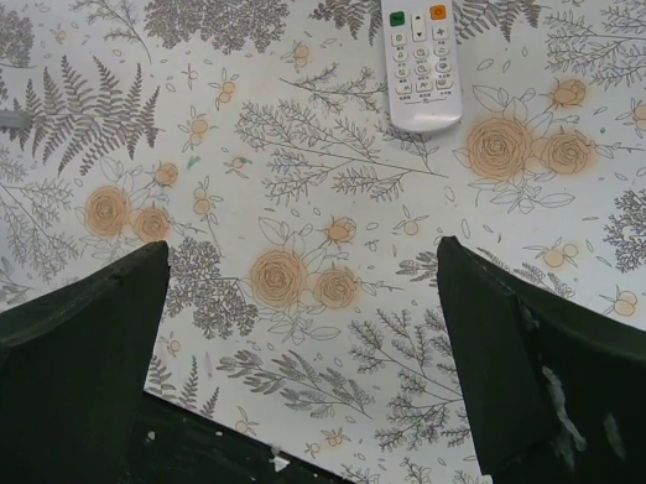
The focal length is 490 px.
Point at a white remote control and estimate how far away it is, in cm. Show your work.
Location: (423, 81)
Opposite edges: (384, 32), (453, 26)
Size in the image = √((453 - 384)² + (32 - 26)²) = 69 px
Physical size ≈ 4.4 cm
Depth = focal length · physical size / size in the image = 490 · 4.4 / 69 = 31.2 cm
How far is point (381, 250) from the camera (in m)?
0.325
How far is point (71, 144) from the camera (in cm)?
39.1
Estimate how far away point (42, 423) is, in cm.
8.0
